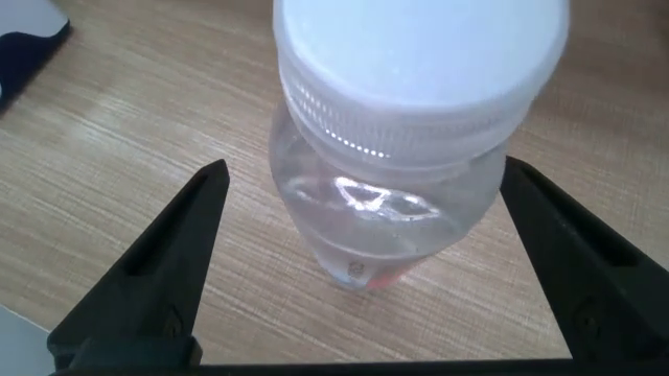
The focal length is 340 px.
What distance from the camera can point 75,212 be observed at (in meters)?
0.238

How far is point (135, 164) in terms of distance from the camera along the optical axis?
0.252 meters

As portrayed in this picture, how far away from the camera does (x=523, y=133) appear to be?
25.8 centimetres

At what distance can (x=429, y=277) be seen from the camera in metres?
0.219

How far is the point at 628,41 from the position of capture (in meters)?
0.292

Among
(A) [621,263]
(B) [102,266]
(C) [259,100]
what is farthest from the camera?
(C) [259,100]

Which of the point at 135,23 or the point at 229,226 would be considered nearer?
the point at 229,226

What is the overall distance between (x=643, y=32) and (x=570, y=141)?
0.461ft

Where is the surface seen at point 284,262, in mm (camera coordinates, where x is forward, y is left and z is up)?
(223, 32, -49)

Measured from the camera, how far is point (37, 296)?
217 millimetres

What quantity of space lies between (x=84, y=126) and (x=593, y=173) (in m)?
0.386

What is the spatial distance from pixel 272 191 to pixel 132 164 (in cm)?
10.9

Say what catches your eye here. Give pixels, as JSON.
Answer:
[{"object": "white cap", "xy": [419, 63]}]

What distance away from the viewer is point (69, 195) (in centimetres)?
24.3

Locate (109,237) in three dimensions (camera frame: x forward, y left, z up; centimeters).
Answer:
(23.1, 15.3, -3.4)

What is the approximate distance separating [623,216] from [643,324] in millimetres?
222

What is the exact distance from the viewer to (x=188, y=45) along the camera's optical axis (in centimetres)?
29.8

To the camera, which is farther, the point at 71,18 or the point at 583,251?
the point at 71,18
